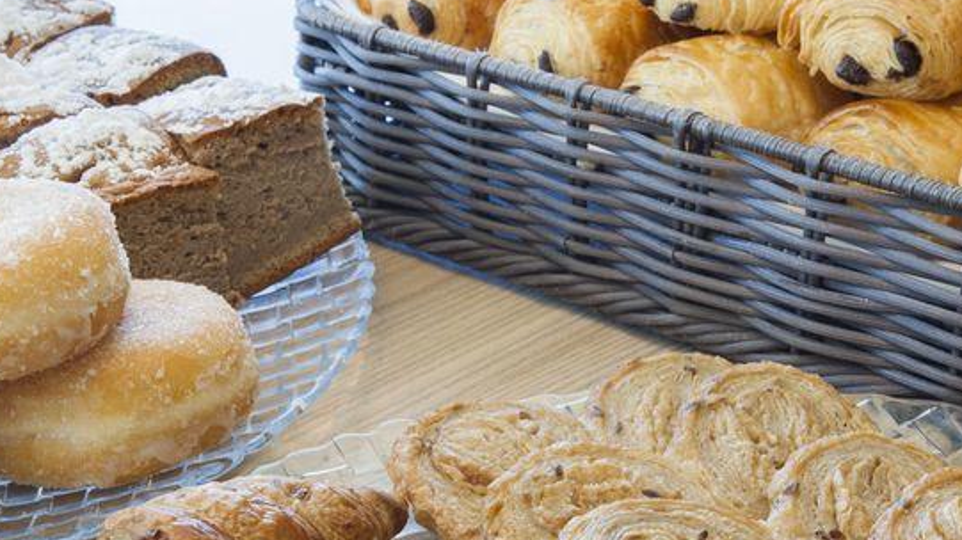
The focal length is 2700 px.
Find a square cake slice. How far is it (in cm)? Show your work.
Pixel: (130, 189)
Edge pixels: (36, 128), (226, 251)
Size in pixels = √((226 − 36)² + (251 − 128)²) = 226 px
True size ≈ 7.7 cm
Distance = focal length × true size / size in pixels = 2700 × 7.7 / 226 = 92.0 cm
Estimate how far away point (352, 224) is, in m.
0.98
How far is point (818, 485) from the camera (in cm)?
75.3
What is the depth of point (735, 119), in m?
0.87
